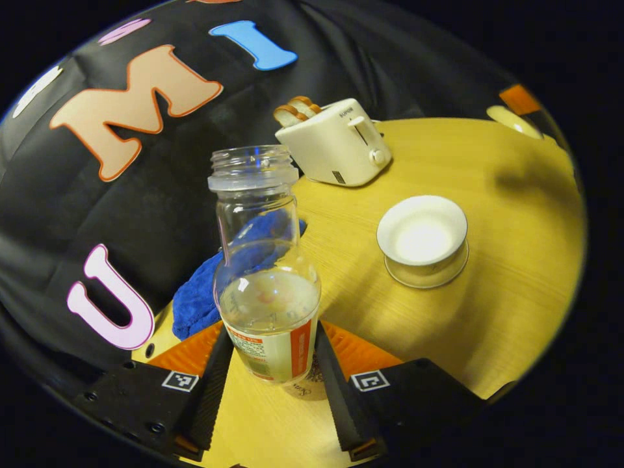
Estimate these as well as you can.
distance camera the spot at column 422, row 188 0.288m.
distance camera the spot at column 136, row 227 0.339m.
distance camera the spot at column 121, row 194 0.295m.
distance camera the spot at column 435, row 164 0.313m.
